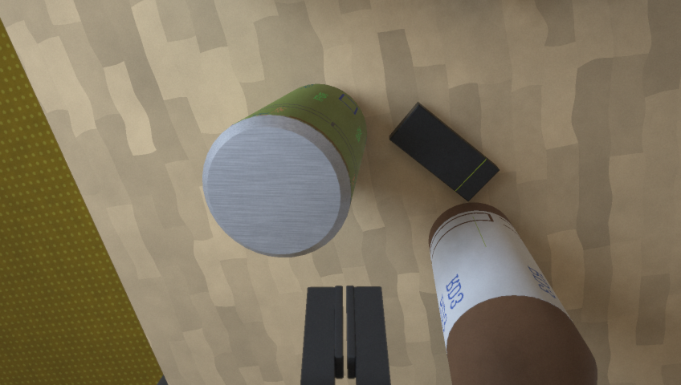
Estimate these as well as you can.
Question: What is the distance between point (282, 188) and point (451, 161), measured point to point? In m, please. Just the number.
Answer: 0.140

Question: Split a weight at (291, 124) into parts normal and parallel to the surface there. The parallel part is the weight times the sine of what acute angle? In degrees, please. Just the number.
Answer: 45

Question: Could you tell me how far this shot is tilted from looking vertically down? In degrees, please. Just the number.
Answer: 22

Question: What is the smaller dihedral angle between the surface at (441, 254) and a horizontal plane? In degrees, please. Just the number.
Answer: 90

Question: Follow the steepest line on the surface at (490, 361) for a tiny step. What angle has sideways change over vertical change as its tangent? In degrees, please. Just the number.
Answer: 25

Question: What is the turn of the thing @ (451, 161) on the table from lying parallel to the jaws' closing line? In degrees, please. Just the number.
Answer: 38

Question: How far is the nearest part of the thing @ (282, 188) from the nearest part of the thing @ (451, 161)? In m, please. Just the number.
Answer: 0.015

